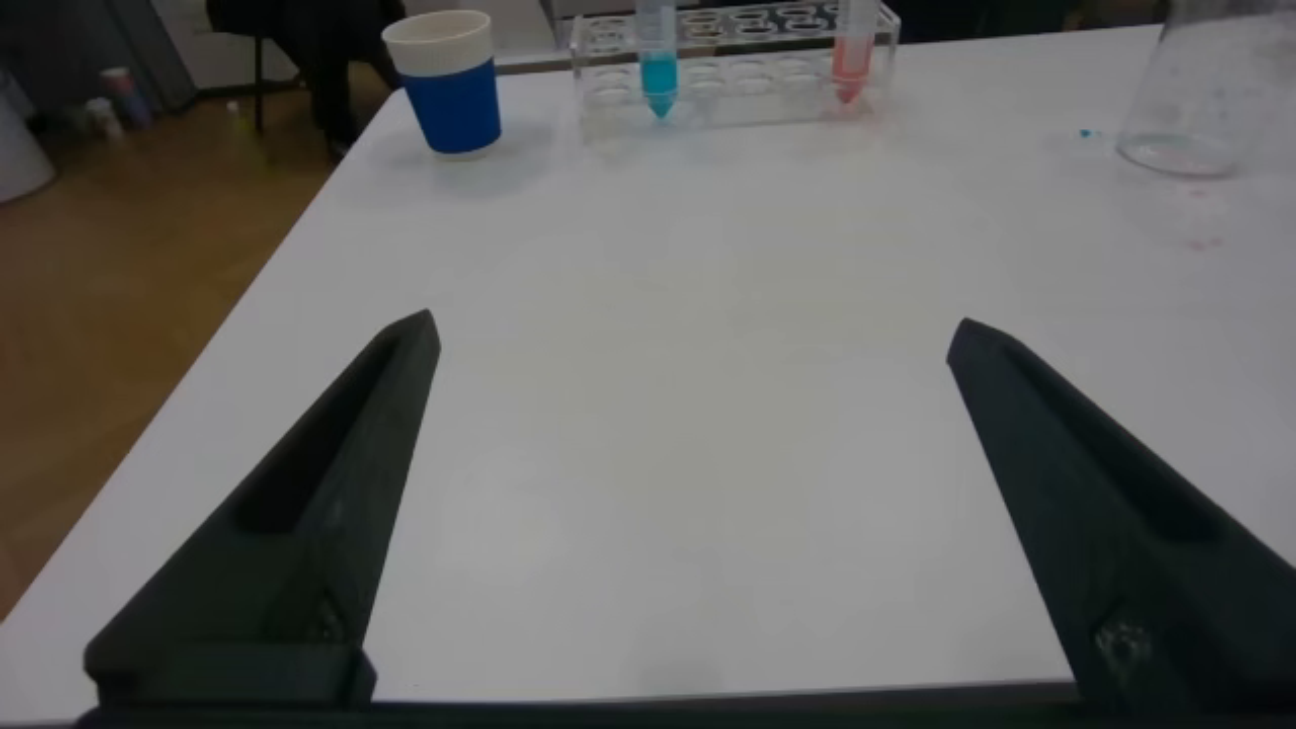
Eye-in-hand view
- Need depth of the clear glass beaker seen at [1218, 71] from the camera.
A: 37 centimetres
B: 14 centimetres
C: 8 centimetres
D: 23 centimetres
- A
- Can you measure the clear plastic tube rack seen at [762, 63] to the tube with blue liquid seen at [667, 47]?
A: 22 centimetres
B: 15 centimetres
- B
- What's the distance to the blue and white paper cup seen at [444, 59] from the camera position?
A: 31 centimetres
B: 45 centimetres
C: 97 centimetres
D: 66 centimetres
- B
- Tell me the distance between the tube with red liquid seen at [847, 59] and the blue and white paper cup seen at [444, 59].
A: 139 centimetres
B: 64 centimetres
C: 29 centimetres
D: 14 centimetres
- C
